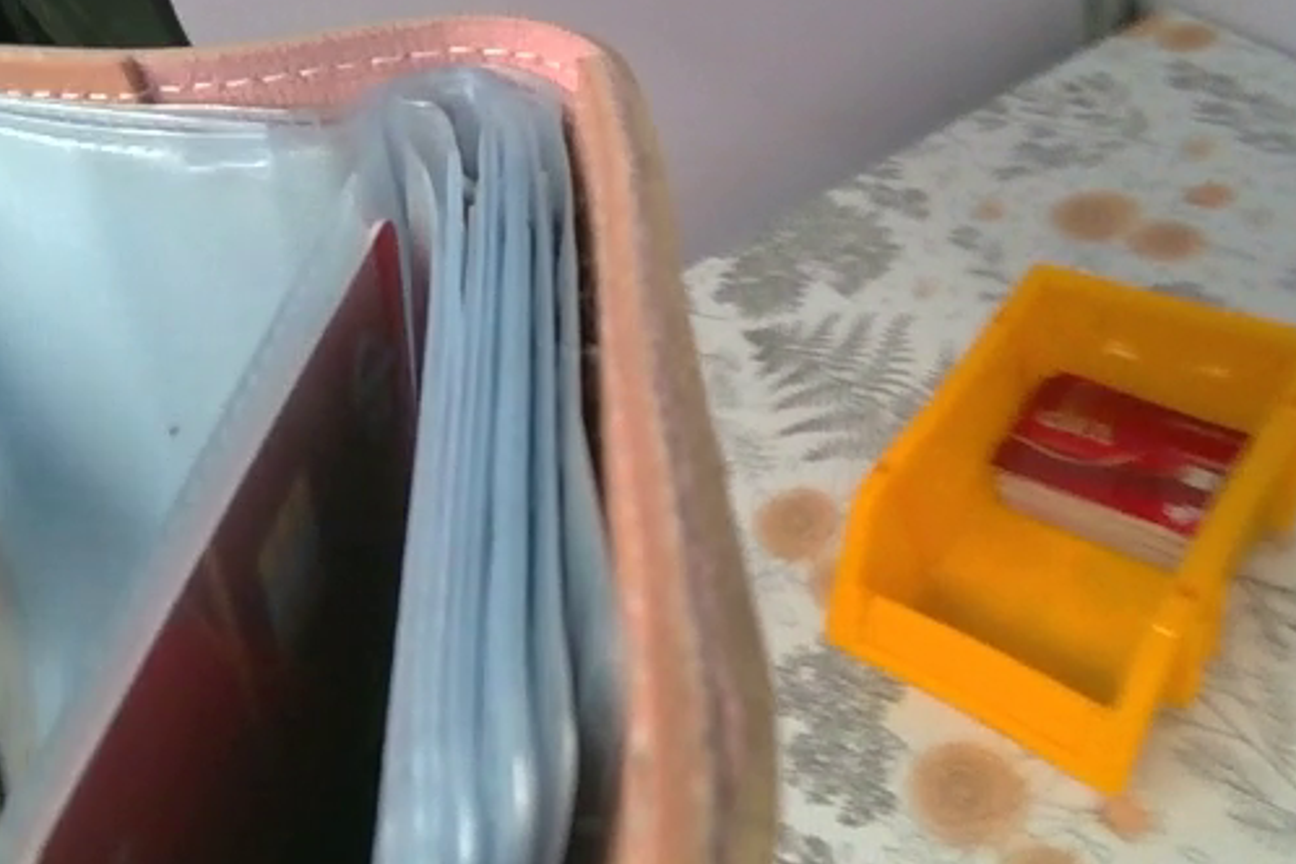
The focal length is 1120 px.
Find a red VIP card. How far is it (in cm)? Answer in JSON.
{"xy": [1109, 464], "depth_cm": 45.0}
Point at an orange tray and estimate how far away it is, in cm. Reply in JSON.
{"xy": [1047, 633], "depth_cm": 44.7}
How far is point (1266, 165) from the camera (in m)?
0.57
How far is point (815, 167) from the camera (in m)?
0.72
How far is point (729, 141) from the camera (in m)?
0.69
